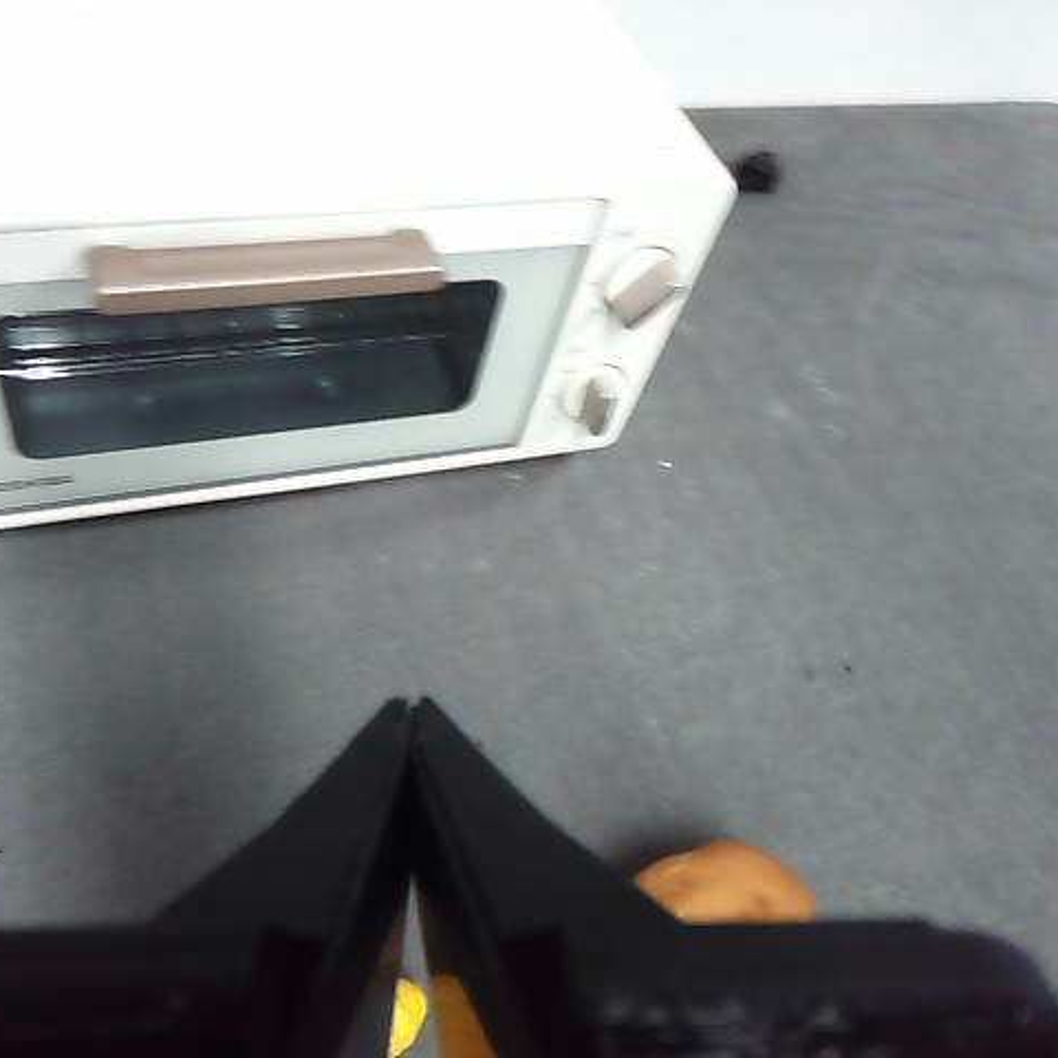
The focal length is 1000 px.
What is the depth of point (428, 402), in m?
0.509
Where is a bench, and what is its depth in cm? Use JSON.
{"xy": [834, 554], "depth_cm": 59.5}
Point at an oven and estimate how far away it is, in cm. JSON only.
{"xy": [258, 265], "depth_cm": 37.6}
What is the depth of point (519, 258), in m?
0.441
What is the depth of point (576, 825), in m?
0.470
